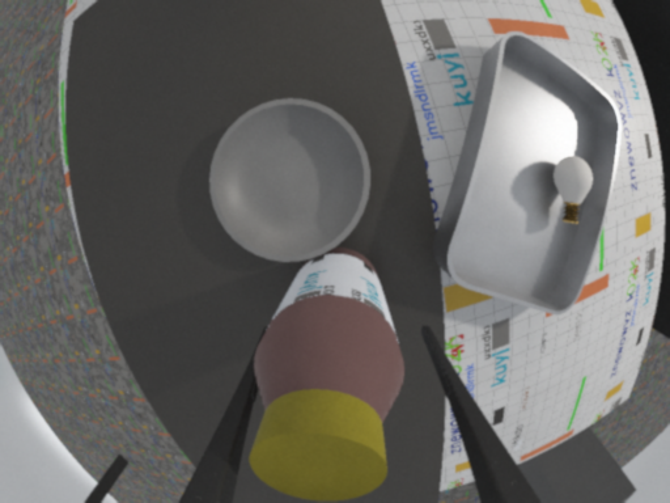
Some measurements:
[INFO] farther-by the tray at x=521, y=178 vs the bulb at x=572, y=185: 22 mm
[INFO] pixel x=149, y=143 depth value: 144 mm
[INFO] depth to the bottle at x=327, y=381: 59 mm
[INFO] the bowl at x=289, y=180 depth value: 143 mm
